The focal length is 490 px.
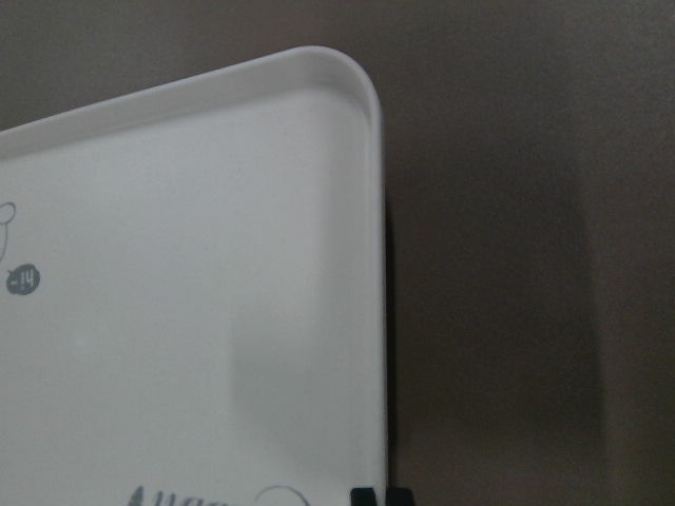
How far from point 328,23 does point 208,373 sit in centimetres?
17.1

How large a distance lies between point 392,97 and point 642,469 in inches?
6.59

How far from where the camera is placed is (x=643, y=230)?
16.6cm

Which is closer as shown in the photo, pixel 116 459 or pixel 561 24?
pixel 561 24

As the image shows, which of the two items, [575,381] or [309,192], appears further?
[309,192]

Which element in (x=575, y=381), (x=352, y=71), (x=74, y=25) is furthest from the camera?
(x=74, y=25)

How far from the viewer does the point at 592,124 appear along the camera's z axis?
177 mm

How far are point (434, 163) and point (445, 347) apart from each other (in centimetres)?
7.4

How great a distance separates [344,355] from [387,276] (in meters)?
0.040

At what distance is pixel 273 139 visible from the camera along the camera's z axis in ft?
0.691

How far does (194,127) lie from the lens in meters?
0.228

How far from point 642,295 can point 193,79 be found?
19.6 centimetres

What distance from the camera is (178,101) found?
226 mm

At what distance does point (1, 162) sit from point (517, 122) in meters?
0.276

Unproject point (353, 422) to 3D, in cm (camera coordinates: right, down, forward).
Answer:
(0.5, 6.2, 17.6)

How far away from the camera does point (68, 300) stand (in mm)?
238

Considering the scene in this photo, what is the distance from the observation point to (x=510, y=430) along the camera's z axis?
6.94 inches

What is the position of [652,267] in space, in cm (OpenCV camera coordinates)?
(10.5, 0.5, 16.3)

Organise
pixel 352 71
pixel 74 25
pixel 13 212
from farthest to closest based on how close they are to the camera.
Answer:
pixel 74 25 → pixel 13 212 → pixel 352 71

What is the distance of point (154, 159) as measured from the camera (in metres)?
0.233

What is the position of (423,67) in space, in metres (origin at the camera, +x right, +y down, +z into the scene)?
(0.036, -0.079, 0.209)

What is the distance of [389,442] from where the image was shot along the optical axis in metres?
0.197
